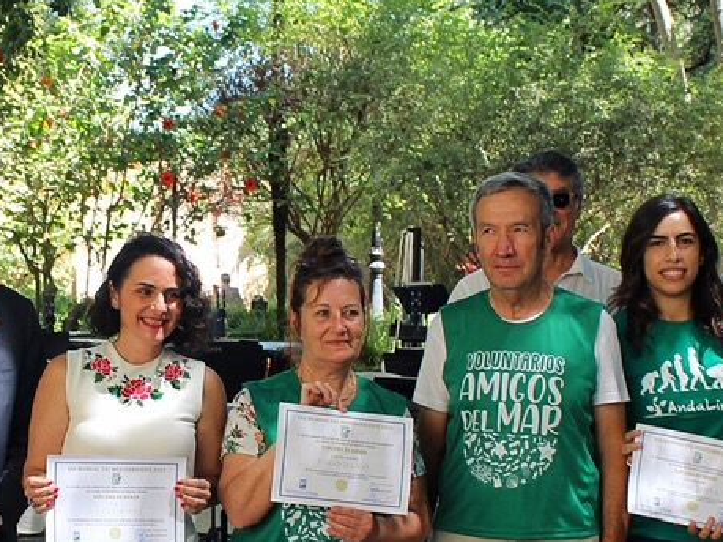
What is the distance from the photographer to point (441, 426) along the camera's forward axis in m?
4.14

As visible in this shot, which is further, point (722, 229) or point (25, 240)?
point (722, 229)

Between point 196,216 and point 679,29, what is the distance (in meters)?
11.0

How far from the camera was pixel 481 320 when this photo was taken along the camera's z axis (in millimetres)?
4123

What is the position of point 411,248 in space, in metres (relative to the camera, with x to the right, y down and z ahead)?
(0.54, -0.24, 17.05)

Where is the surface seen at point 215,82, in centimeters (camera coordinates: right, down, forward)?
(-196, -250, 2018)

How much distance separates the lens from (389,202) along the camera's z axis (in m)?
23.1

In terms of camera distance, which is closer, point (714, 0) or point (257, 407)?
point (257, 407)

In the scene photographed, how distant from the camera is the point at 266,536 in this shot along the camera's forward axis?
3.91m

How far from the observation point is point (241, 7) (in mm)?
22246

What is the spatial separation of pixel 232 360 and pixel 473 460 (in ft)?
18.2

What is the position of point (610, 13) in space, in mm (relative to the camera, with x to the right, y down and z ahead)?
(4029, -4216, 26125)

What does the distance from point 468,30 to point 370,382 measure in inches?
848

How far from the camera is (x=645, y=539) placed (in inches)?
167

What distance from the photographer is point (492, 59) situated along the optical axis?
22.9m

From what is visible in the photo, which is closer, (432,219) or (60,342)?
(60,342)

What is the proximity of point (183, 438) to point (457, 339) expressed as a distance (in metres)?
0.80

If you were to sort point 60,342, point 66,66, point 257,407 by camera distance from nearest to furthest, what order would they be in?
point 257,407 → point 60,342 → point 66,66

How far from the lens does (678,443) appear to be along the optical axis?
13.3 ft

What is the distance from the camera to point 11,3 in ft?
48.8

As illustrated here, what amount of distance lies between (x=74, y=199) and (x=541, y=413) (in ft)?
40.5

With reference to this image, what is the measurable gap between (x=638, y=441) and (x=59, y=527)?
1538 millimetres

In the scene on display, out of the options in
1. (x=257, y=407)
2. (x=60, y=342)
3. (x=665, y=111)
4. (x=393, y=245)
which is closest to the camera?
(x=257, y=407)
